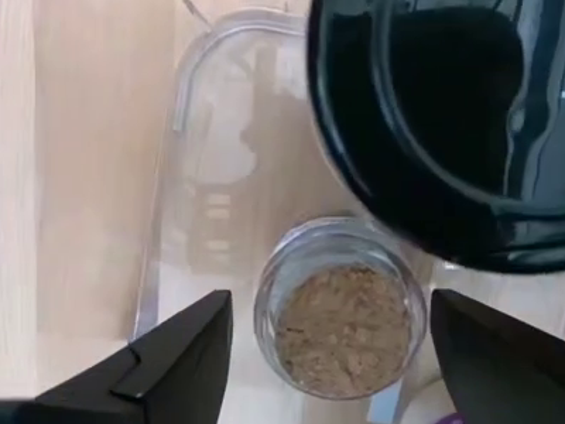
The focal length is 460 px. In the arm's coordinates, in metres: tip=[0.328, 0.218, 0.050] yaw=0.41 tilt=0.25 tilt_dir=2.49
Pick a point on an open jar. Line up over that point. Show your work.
Open jar: pixel (343, 324)
Going straight down, the gripper lands at: (330, 306)
Error right in the image ≈ 0.003 m
Error up in the image ≈ 0.001 m
Image right, in the arm's axes = (cos(yaw), sin(yaw)) = (cos(0.41), sin(0.41)) = (0.917, 0.399)
Image up, in the arm's axes = (-sin(yaw), cos(yaw)) = (-0.399, 0.917)
Move = error right × image right + error up × image up = 0.003 × (0.917, 0.399) + 0.001 × (-0.399, 0.917) = (0.002, 0.002) m
Goal = tip + move = (0.328, 0.218) + (0.002, 0.002) = (0.330, 0.220) m
Distance to move = √(0.002² + 0.002²) = 0.003 m
Lined up already (within 0.02 m)? 0.003 < 0.02, so yes
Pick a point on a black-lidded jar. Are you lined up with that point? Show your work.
Black-lidded jar: pixel (523, 99)
Going straight down, the gripper lands at: (330, 306)
Error right in the image ≈ 0.018 m
Error up in the image ≈ 0.040 m
Image right, in the arm's axes = (cos(yaw), sin(yaw)) = (cos(0.41), sin(0.41)) = (0.917, 0.399)
Image up, in the arm's axes = (-sin(yaw), cos(yaw)) = (-0.399, 0.917)
Move = error right × image right + error up × image up = 0.018 × (0.917, 0.399) + 0.040 × (-0.399, 0.917) = (0.001, 0.044) m
Goal = tip + move = (0.328, 0.218) + (0.001, 0.044) = (0.329, 0.262) m
Distance to move = √(0.001² + 0.044²) = 0.044 m
Lined up (within 0.02 m)? 0.044 ≥ 0.02, so no
